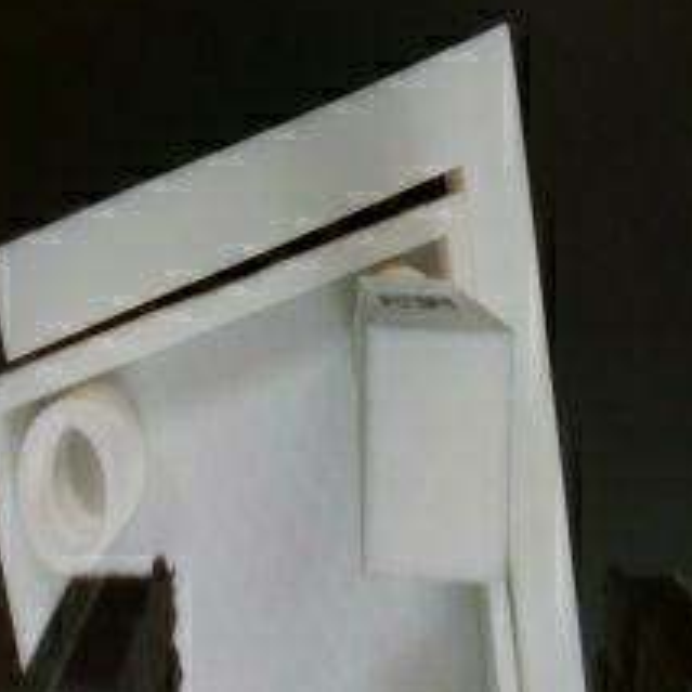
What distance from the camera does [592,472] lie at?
7.87 inches

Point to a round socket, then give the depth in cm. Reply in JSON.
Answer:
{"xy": [79, 475], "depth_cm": 19.7}

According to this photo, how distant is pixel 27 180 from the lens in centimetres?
19.1

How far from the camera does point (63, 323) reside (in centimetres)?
17.0

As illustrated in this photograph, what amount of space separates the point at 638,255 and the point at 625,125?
0.028 meters

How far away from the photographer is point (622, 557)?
20.3 centimetres

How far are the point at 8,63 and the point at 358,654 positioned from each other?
0.593 feet

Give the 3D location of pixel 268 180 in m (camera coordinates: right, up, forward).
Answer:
(-0.025, 0.030, 0.167)

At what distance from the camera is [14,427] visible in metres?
0.178

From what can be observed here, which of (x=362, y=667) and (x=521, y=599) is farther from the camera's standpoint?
(x=362, y=667)

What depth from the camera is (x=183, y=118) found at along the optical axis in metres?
0.189

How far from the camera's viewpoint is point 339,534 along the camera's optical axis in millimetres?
201

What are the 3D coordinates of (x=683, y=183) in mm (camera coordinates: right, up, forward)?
(127, 34, 191)

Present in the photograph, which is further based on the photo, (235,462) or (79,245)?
(235,462)

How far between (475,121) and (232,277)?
8.7cm

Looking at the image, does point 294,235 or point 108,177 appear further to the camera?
point 108,177

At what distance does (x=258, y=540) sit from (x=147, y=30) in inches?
4.50

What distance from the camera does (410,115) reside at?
0.165 m
